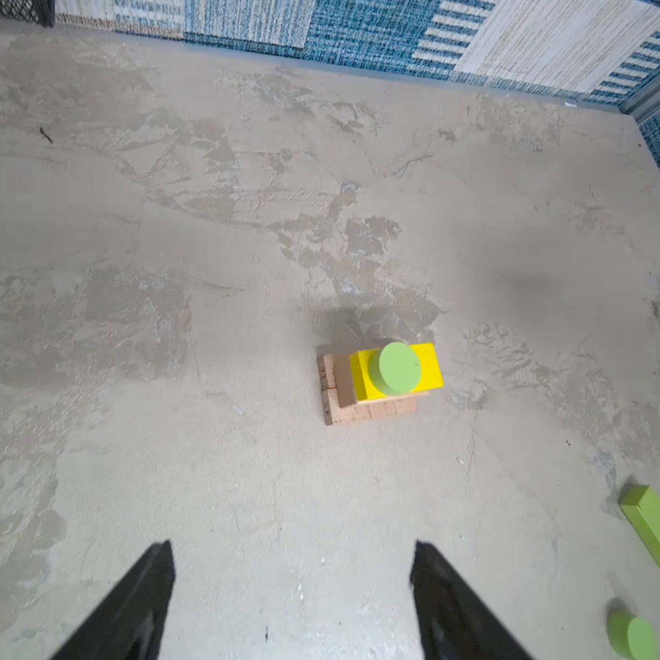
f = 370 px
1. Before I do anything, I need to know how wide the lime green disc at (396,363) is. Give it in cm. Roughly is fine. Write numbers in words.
Three centimetres
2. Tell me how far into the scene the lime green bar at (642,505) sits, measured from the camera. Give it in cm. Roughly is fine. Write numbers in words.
Thirty-three centimetres
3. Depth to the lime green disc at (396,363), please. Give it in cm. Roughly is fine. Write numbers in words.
Twenty-three centimetres
